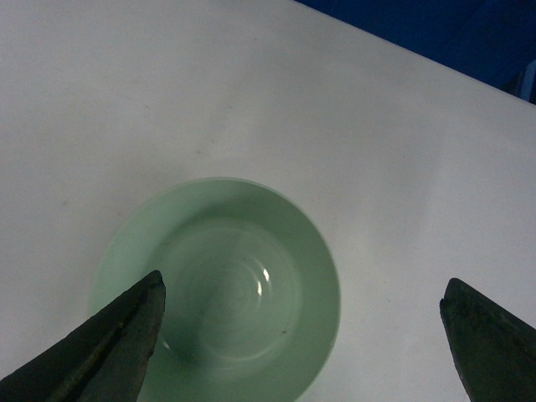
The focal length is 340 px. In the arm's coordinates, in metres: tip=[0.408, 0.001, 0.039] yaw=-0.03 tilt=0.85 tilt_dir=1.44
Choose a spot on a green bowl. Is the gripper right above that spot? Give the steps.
Green bowl: at (249, 324)
Going straight down, the gripper lands at: (271, 302)
Error right in the image ≈ -0.013 m
Error up in the image ≈ -0.012 m
Image right, in the arm's axes = (cos(yaw), sin(yaw)) = (cos(-0.03), sin(-0.03)) = (1.000, -0.030)
Image up, in the arm's axes = (-sin(yaw), cos(yaw)) = (0.030, 1.000)
Move = error right · image right + error up · image up = -0.013 · (1.000, -0.030) + (-0.012) · (0.030, 1.000) = (-0.013, -0.012) m
Goal = tip + move = (0.408, 0.001) + (-0.013, -0.012) = (0.395, -0.011) m
Length of the move = √((-0.013)² + (-0.012)²) = 0.018 m
Lined up (within 0.02 m)? 0.018 < 0.02, so yes
